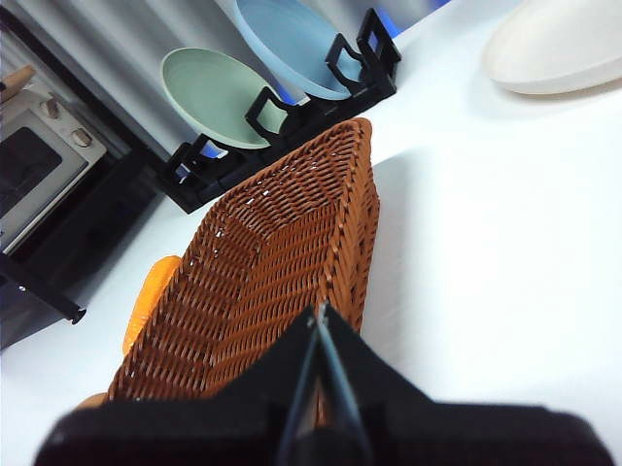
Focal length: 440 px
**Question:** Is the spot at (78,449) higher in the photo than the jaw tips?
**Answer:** No

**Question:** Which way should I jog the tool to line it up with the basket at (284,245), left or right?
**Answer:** left

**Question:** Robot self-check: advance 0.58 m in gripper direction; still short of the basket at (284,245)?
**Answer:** No

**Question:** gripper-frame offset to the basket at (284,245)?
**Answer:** Left by 0.033 m, down by 0.091 m, forward by 0.279 m

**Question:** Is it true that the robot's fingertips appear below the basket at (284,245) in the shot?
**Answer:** Yes

